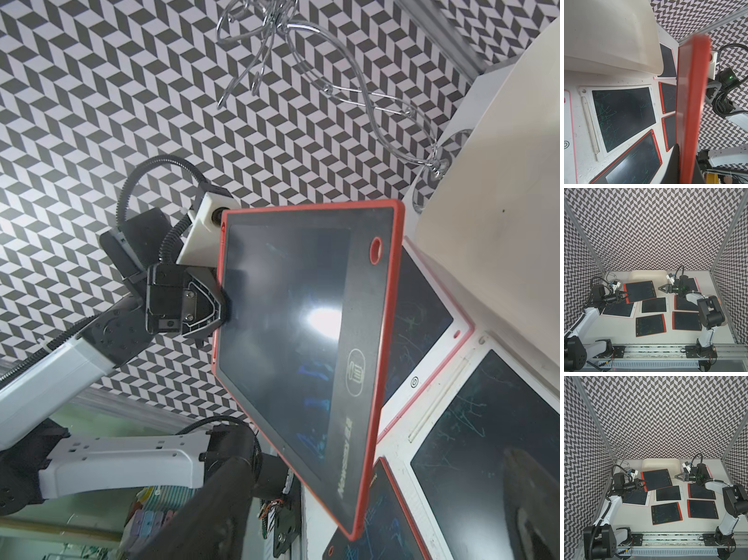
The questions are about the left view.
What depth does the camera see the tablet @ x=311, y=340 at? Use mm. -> Roughly 183 millimeters from the viewpoint.
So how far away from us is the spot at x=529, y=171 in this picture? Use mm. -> About 309 millimeters from the camera.
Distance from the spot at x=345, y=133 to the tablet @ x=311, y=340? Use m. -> ~0.589 meters
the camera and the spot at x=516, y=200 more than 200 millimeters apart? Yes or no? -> yes
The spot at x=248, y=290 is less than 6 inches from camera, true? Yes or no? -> no
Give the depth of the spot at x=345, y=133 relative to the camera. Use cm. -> Roughly 65.9 centimeters.
